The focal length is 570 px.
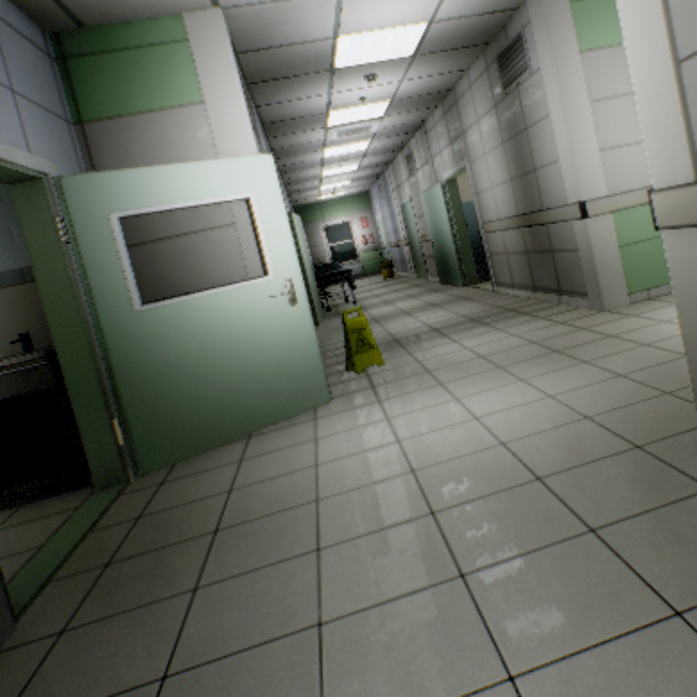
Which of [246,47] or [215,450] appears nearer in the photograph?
[215,450]

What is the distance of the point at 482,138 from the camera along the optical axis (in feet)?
25.3

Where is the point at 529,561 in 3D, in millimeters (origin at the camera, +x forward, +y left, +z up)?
(2022, -638, -728)

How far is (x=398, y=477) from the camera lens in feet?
9.94

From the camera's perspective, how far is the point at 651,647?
4.96ft

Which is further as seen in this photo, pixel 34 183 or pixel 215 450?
pixel 215 450

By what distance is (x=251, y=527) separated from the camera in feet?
9.72

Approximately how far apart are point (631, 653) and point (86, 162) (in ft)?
15.5

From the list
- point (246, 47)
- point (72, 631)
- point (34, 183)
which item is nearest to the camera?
point (72, 631)

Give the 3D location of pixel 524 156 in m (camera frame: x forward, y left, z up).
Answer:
(6.48, -2.13, 2.32)

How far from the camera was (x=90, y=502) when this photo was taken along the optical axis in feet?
12.9

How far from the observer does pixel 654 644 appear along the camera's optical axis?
1.52m

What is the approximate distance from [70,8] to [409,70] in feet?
13.8

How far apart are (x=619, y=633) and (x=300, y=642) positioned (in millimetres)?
990

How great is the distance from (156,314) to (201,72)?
199 centimetres

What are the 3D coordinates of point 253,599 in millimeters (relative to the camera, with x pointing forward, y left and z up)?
(2341, 331, -915)

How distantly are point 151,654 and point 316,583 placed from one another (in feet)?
1.89

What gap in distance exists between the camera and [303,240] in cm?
1081

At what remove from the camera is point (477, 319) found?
6.95 meters

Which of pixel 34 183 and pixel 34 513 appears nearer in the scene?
pixel 34 183

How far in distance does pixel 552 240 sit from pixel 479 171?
243 cm

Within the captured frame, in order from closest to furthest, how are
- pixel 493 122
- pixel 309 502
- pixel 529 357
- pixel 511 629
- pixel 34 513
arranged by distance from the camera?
pixel 511 629
pixel 309 502
pixel 34 513
pixel 529 357
pixel 493 122

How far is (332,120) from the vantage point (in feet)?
29.6
